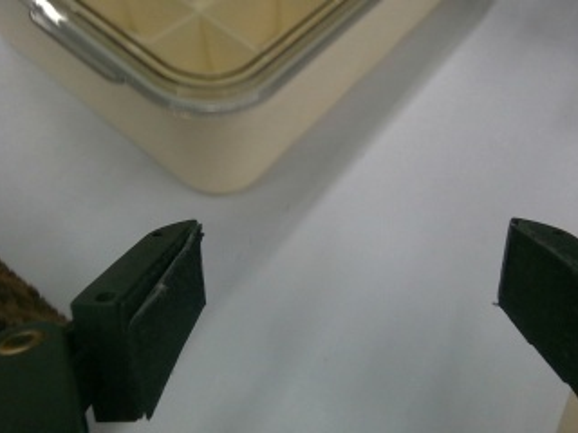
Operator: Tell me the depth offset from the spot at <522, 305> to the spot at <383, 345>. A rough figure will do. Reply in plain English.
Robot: In this image, the spot at <383, 345> is behind the spot at <522, 305> by roughly 9 centimetres.
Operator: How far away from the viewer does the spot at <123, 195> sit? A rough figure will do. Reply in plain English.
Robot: The distance between the lens and the spot at <123, 195> is 19 centimetres.
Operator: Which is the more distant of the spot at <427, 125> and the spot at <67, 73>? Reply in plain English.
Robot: Comparing the spot at <67, 73> and the spot at <427, 125>, the more distant object is the spot at <427, 125>.
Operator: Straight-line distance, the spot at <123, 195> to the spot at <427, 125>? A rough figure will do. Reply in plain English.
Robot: The distance from the spot at <123, 195> to the spot at <427, 125> is 17 centimetres.
